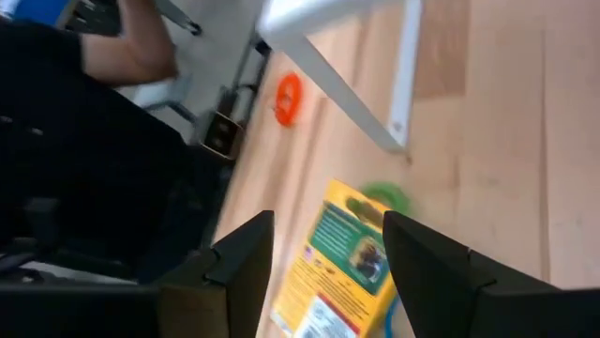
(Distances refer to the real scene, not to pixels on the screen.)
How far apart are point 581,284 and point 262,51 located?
39.1cm

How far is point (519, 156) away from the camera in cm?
17.3

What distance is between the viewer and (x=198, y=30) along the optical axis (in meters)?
3.02

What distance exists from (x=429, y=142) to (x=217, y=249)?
0.589 ft

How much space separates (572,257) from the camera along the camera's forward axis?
142 millimetres

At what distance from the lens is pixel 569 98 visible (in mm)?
168

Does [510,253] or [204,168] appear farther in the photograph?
[204,168]

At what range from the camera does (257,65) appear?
0.40 metres

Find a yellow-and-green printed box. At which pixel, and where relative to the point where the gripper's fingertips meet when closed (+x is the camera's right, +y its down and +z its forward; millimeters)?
(339, 268), offset (15, 43, 83)

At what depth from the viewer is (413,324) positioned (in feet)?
0.28

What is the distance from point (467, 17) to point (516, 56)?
57 millimetres

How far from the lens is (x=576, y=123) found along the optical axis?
162 mm

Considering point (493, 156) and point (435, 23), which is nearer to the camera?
point (493, 156)

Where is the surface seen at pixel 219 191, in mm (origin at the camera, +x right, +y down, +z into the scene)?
(-91, 24, 347)

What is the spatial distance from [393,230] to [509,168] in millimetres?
123

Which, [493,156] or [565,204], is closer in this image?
[565,204]

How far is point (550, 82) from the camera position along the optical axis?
0.18 metres

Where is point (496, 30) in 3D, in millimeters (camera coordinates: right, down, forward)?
(138, -98, 212)
